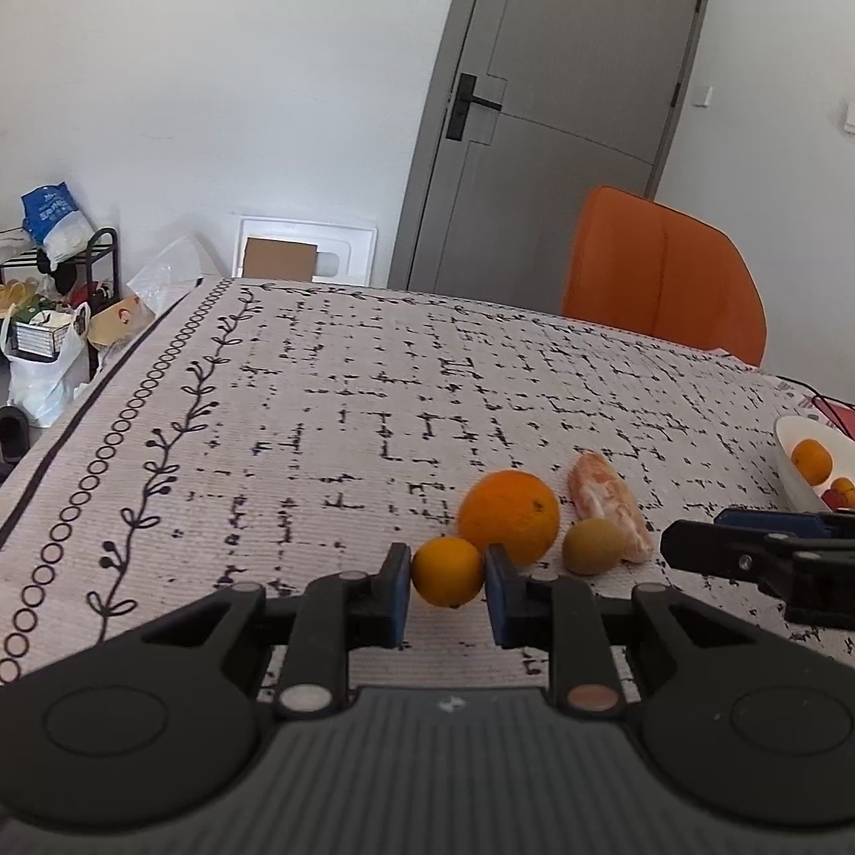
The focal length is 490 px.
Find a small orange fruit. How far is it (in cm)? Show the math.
Pixel: (512, 509)
Opposite edges: (465, 495), (557, 534)
Size in the image = √((557 - 465)² + (534 - 495)²) = 100 px
Actual size ≈ 4.0 cm
Depth = focal length × actual size / size in the image = 490 × 4.0 / 100 = 19.6 cm
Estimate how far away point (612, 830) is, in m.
0.036
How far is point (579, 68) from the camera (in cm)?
125.5
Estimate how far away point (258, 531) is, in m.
0.182
